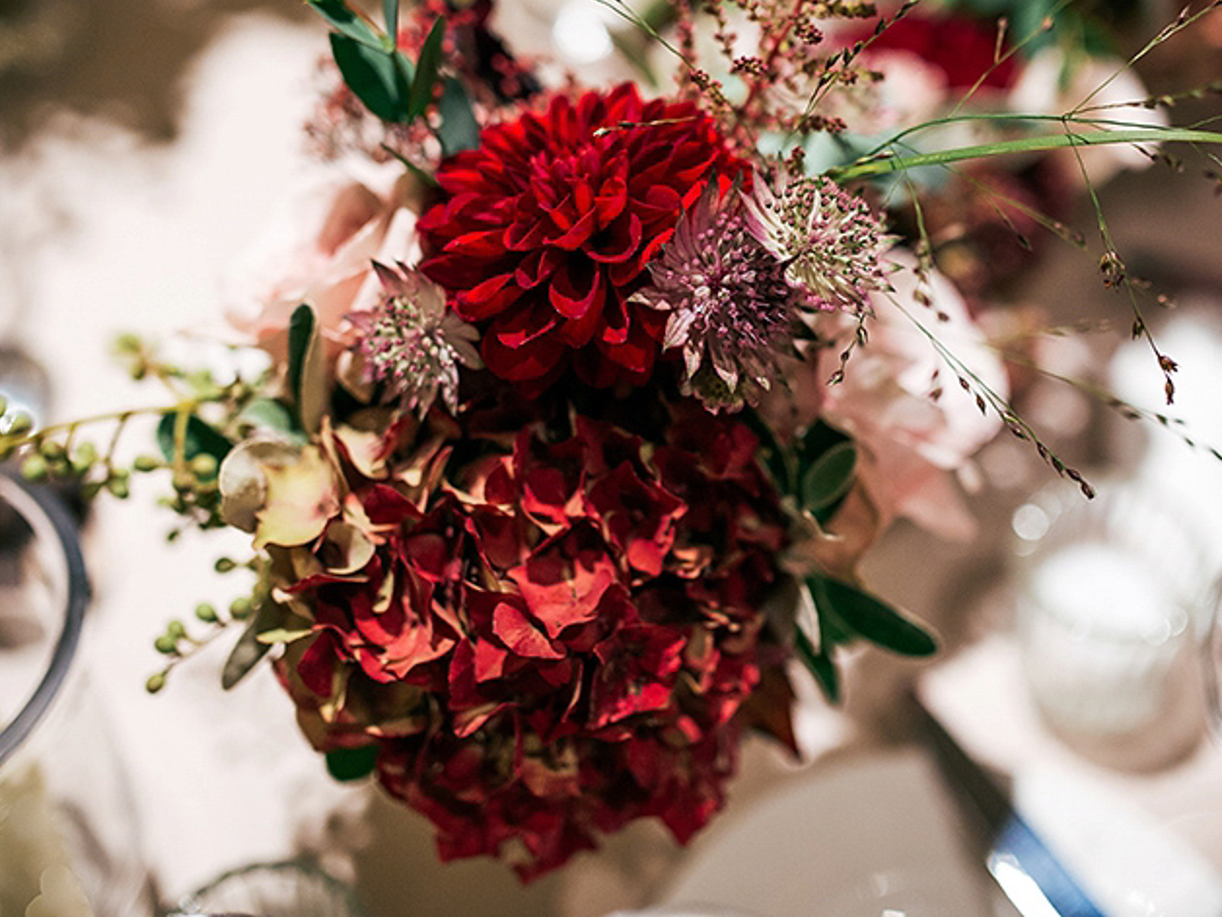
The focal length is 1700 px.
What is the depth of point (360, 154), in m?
0.445
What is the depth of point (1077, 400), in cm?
59.8
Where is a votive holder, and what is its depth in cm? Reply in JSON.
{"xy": [1114, 627], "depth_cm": 51.6}
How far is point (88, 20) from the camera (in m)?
0.716
